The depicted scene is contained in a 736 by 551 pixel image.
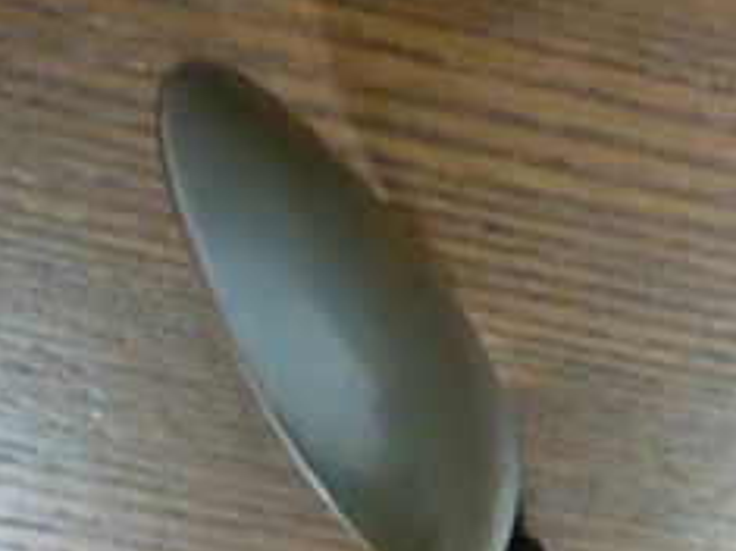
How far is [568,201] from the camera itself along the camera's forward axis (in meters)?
0.082

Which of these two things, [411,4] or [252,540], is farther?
[252,540]

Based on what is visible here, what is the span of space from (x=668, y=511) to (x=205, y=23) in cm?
5.9

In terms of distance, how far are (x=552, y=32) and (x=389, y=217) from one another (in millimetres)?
20

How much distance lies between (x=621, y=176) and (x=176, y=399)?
4.4 cm

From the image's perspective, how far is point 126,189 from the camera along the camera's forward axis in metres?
0.086

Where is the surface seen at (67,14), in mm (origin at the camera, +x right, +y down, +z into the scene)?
(-23, -20, 81)

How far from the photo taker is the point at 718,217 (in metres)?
0.081

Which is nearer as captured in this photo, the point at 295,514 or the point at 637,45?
the point at 637,45

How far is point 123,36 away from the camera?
3.19 inches

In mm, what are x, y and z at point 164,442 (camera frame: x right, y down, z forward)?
(-18, 15, 95)

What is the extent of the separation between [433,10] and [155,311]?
0.035m

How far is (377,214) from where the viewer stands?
0.272ft

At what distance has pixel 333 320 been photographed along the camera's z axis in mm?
81

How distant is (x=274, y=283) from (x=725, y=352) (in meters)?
0.039

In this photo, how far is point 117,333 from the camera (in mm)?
91

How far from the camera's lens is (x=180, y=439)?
0.095 meters

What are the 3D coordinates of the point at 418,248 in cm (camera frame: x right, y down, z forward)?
(0.4, -0.2, 8.5)

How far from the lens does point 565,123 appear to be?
80 millimetres
